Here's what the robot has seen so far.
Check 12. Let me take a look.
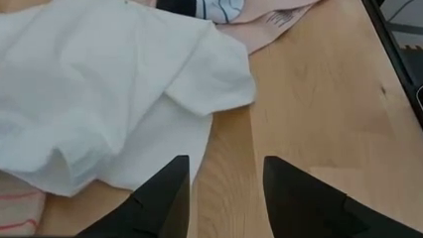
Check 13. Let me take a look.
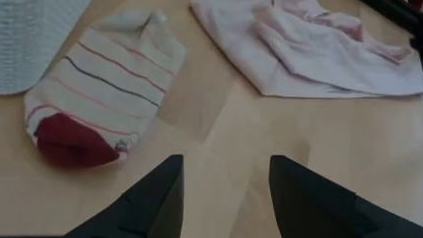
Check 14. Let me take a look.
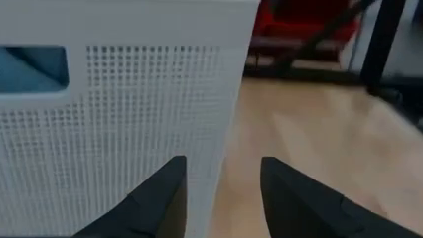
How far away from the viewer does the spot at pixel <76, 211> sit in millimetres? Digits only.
205
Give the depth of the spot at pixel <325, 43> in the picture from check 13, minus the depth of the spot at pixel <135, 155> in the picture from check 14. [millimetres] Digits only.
183
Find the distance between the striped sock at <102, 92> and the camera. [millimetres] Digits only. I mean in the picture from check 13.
221
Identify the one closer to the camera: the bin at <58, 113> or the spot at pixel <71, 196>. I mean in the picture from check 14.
bin at <58, 113>
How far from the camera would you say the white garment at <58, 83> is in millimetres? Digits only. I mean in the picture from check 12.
185
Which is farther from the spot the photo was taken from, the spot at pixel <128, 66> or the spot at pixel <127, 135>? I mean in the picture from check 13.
spot at pixel <128, 66>
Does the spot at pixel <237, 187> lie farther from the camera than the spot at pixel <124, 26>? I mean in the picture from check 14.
yep
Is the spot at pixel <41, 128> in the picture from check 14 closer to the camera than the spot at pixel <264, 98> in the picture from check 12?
yep
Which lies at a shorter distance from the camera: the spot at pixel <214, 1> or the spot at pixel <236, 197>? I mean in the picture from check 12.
spot at pixel <236, 197>
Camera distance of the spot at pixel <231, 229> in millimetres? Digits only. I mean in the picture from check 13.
208
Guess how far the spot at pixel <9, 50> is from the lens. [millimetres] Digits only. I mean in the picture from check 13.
160
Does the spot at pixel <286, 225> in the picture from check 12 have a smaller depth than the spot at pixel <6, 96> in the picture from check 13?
yep
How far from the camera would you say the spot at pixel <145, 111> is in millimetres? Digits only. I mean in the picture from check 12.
209
